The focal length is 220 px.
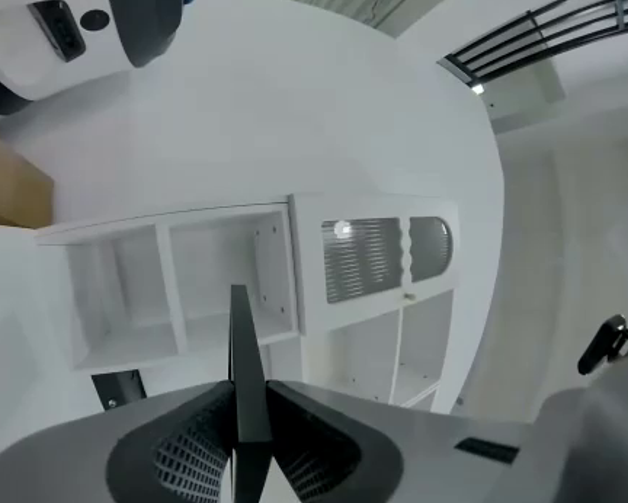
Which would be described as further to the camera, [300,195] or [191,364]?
[191,364]

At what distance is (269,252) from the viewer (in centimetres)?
52.3

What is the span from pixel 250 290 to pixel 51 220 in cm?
64.8

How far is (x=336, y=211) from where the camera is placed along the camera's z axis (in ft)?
1.585

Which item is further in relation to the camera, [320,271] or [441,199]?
[441,199]

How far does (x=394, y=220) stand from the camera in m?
0.580

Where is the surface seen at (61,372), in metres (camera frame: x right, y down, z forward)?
(-0.435, 0.215, 0.188)

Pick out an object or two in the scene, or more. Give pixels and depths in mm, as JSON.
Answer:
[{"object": "thin black blade", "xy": [243, 337], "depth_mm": 118}]

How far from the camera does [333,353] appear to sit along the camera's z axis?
0.786m

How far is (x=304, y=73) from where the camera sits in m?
0.784

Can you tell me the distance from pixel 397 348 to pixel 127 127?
3.483 ft

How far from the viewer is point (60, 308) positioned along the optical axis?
23.1cm

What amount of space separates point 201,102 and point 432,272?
905 mm

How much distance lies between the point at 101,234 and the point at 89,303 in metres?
0.217

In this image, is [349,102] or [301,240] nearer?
[301,240]

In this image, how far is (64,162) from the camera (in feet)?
1.197

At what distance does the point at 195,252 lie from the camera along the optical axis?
0.555 metres

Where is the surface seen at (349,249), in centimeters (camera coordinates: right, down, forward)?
(8.2, -0.5, 51.7)
